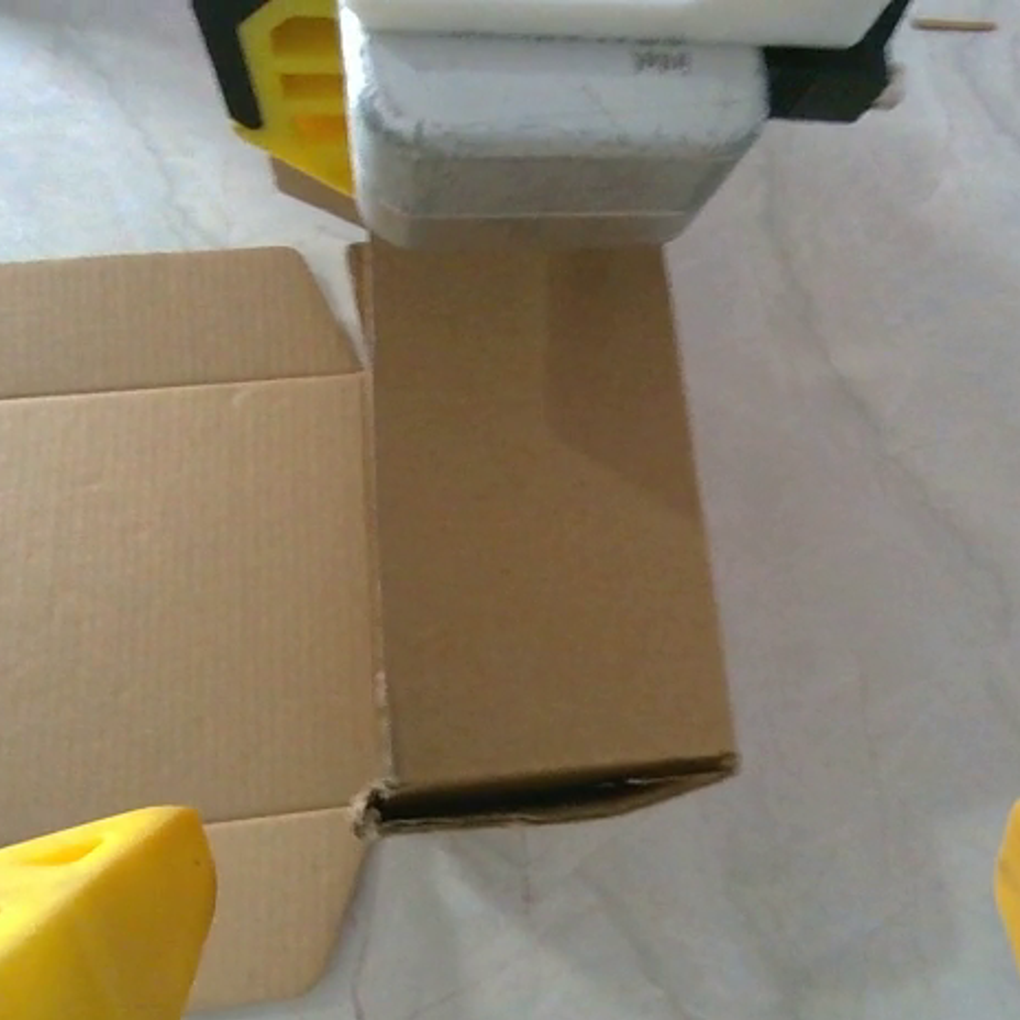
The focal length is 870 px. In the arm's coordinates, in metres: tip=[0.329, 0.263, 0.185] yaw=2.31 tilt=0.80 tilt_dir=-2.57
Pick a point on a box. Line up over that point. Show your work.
Box: at (253, 581)
Where the gripper would land: (509, 839)
Error right in the picture ~ -0.081 m
Error up in the picture ~ 0.077 m
Picture right, in the arm's axes = (cos(yaw), sin(yaw)) = (cos(2.31), sin(2.31)) = (-0.674, 0.739)
Picture up, in the arm's axes = (-sin(yaw), cos(yaw)) = (-0.739, -0.674)
Move = error right * picture right + error up * picture up = -0.081 * (-0.674, 0.739) + 0.077 * (-0.739, -0.674) = (-0.002, -0.112) m
New position = tip + move = (0.329, 0.263) + (-0.002, -0.112) = (0.327, 0.151) m
Distance to move = sqrt((-0.002)**2 + (-0.112)**2) = 0.112 m
Lined up before the move (within 0.02 m)? 0.112 >= 0.02, so no
